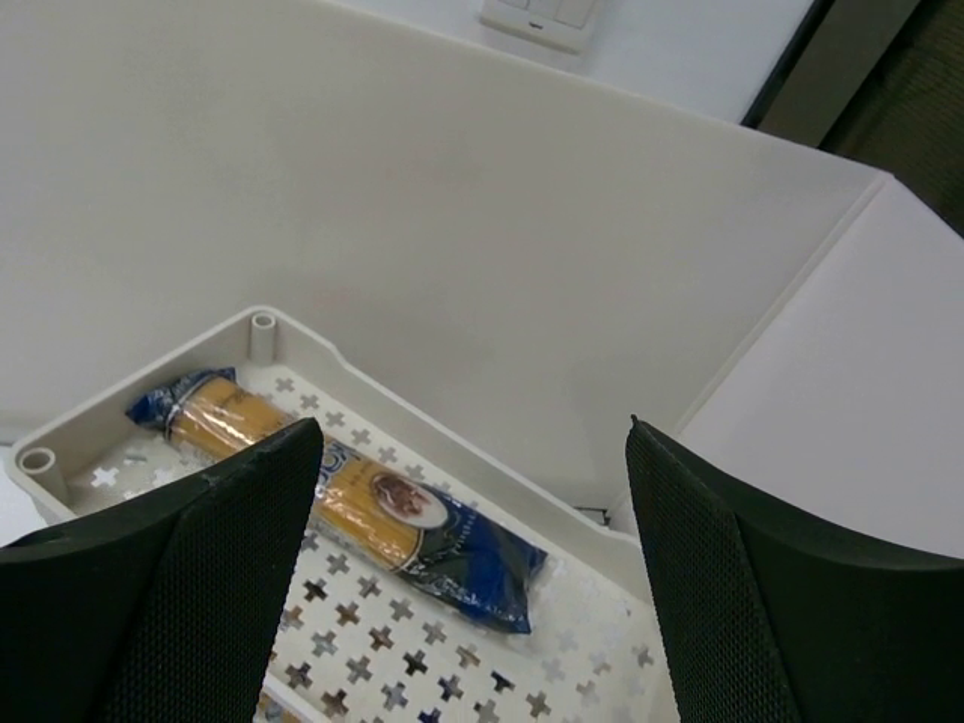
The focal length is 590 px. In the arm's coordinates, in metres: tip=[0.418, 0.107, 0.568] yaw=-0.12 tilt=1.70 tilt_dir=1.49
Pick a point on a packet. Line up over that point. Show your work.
Packet: at (407, 526)
Spot straight below the gripper: below the image
Offset right in the image ≈ 0.009 m
Offset up in the image ≈ 0.103 m
Image right, in the arm's axes = (cos(yaw), sin(yaw)) = (cos(-0.12), sin(-0.12)) = (0.993, -0.120)
Image up, in the arm's axes = (-sin(yaw), cos(yaw)) = (0.120, 0.993)
Move = offset right × image right + offset up × image up = 0.009 × (0.993, -0.120) + 0.103 × (0.120, 0.993) = (0.021, 0.101) m
New position = tip + move = (0.418, 0.107) + (0.021, 0.101) = (0.439, 0.208) m
Length of the move = √(0.021² + 0.101²) = 0.103 m
Lined up already (within 0.02 m)? 0.103 ≥ 0.02, so no
